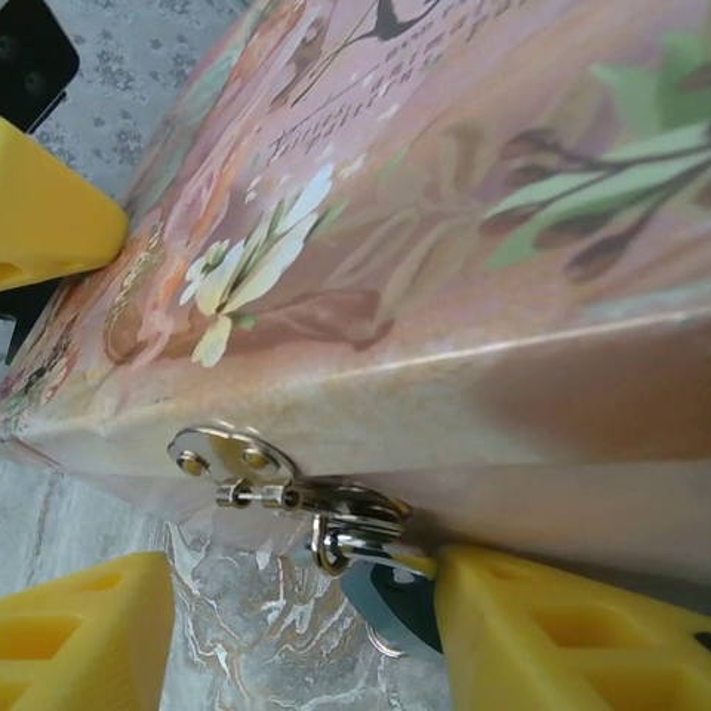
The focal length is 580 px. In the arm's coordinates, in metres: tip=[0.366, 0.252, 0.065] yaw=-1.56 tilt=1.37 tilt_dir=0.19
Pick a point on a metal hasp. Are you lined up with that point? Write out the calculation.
Metal hasp: pixel (224, 452)
Going straight down, the gripper lands at: (394, 623)
Offset right in the picture ~ 0.015 m, ignoring height (the point only appears left of the landing spot because of the viewpoint)
Offset up in the picture ~ -0.001 m
Picture right, in the arm's axes = (cos(yaw), sin(yaw)) = (cos(-1.56), sin(-1.56)) = (0.011, -1.000)
Picture up, in the arm's axes = (-sin(yaw), cos(yaw)) = (1.000, 0.011)
Move = offset right * picture right + offset up * picture up = 0.015 * (0.011, -1.000) + (-0.001) * (1.000, 0.011) = (-0.001, -0.015) m
New position = tip + move = (0.366, 0.252) + (-0.001, -0.015) = (0.365, 0.237) m
Length of the move = sqrt((-0.001)**2 + (-0.015)**2) = 0.015 m
Lined up (within 0.02 m)? 0.015 < 0.02, so yes
